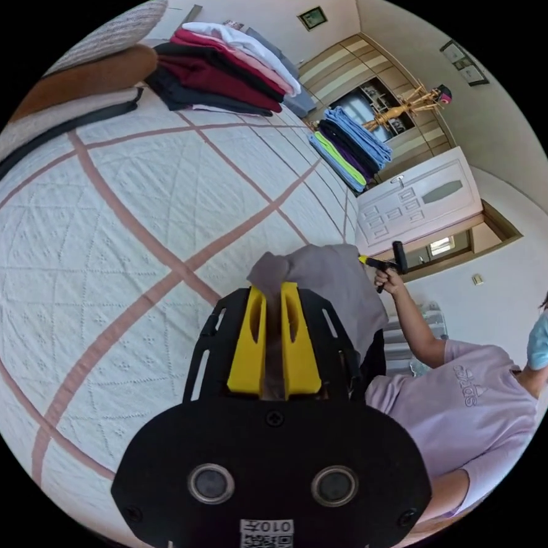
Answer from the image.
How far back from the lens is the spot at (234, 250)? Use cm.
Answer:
approx. 18.6 cm
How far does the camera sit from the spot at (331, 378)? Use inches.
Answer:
approx. 2.4 in
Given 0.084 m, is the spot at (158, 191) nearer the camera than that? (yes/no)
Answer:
no
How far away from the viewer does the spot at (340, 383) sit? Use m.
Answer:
approx. 0.059 m
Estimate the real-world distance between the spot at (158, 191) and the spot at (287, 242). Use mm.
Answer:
approx. 182 mm
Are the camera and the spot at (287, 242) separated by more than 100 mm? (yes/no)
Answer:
yes
